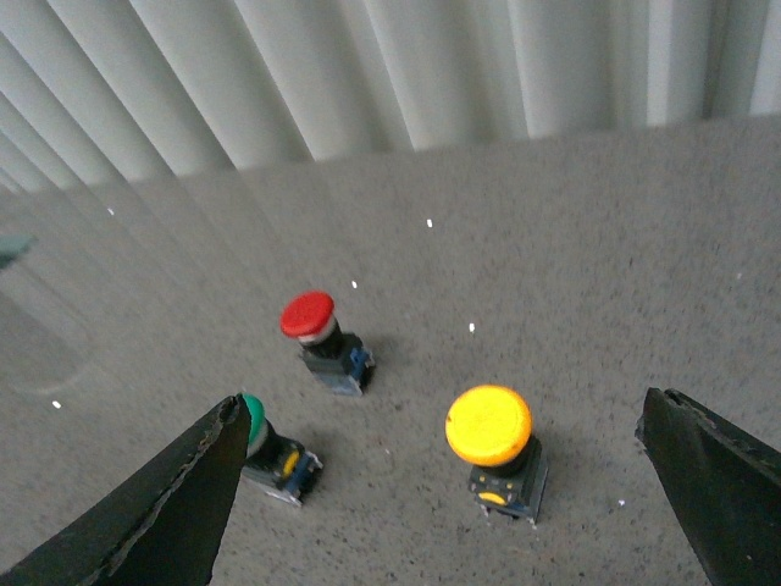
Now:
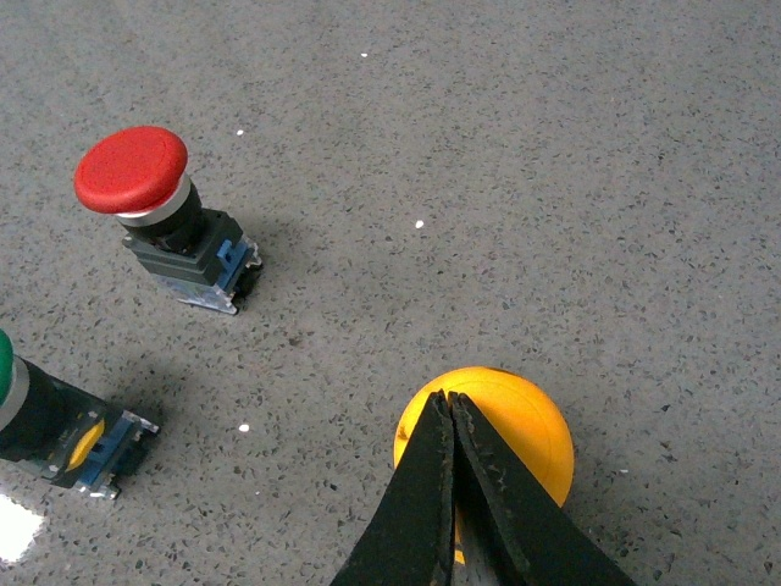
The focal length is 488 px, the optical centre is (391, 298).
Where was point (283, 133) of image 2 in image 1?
[382, 281]
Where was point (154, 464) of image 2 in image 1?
[321, 486]
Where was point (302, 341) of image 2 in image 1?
[403, 406]
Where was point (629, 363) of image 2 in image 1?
[611, 397]
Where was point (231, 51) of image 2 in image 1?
[344, 234]
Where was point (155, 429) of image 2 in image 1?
[321, 465]
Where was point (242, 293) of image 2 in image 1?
[364, 383]
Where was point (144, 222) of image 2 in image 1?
[312, 343]
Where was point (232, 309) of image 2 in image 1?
[359, 392]
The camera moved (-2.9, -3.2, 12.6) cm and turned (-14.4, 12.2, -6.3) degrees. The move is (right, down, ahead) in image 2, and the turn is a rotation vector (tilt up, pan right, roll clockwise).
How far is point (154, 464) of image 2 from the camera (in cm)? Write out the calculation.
Same point in image 1: (321, 486)
Lens distortion: small
With the camera's turn undone = (321, 486) rotated by (14.4, -12.2, 6.3) degrees = (203, 347)
Disparity in y = 347 - 464 = -117 px
Pixels from centre = 347 - 298 = 49 px
Depth = (focal length · move down - pixels from centre · move ahead) / disparity = (488 · (-3.2) - 49 · 12.6) / (-117) = (-1561.6 - 617.4) / (-117) = -2179 / (-117) = 18.6 cm
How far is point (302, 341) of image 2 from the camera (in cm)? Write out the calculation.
Same point in image 1: (403, 406)
Lens distortion: small
With the camera's turn undone = (403, 406) rotated by (14.4, -12.2, 6.3) degrees = (293, 277)
Disparity in y = 277 - 341 = -64 px
Pixels from centre = 277 - 298 = -21 px
Depth = (focal length · move down - pixels from centre · move ahead) / disparity = (488 · (-3.2) - (-21) · 12.6) / (-64) = (-1561.6 - (-264.6)) / (-64) = -1297 / (-64) = 20.3 cm
